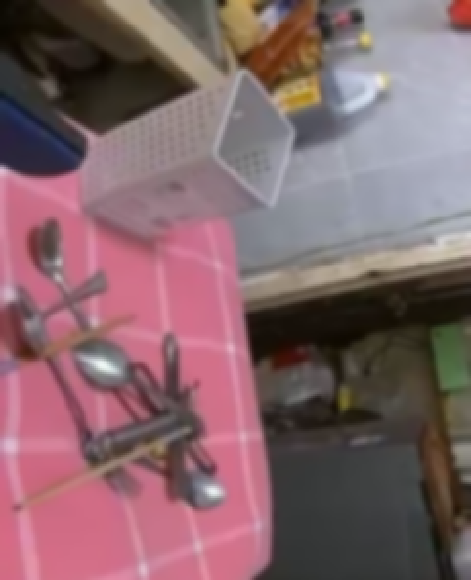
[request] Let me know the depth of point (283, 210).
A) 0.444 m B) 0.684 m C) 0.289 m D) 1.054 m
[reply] D
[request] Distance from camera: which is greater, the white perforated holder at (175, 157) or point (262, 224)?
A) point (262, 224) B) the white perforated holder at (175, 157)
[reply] A
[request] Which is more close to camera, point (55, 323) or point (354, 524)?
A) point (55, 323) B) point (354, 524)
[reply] A
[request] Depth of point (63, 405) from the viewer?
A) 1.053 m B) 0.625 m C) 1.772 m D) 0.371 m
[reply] D
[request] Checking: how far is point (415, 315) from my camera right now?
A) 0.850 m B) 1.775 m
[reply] B
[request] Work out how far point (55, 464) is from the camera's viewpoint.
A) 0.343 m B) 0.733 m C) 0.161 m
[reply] A
